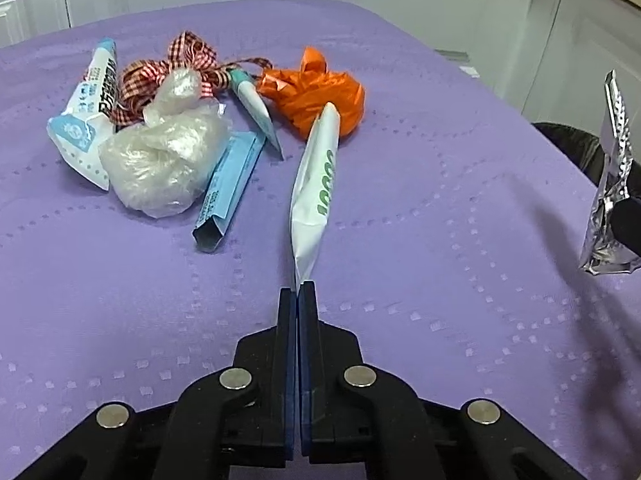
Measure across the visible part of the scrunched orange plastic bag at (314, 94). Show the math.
True size ~ 3.7 cm
Edge pixels: (290, 119), (338, 72)
Apparent size = sqrt((338 - 290)**2 + (119 - 72)**2) = 67 px
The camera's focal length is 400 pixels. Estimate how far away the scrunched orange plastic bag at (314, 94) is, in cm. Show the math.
Distance from the camera = focal length * true size / apparent size = 400 * 3.7 / 67 = 22.1 cm
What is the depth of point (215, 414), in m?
0.07
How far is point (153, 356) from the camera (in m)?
0.12
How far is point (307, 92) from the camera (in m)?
0.20
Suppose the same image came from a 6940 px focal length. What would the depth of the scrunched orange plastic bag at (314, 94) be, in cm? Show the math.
Distance from the camera = focal length * true size / apparent size = 6940 * 3.7 / 67 = 383.3 cm
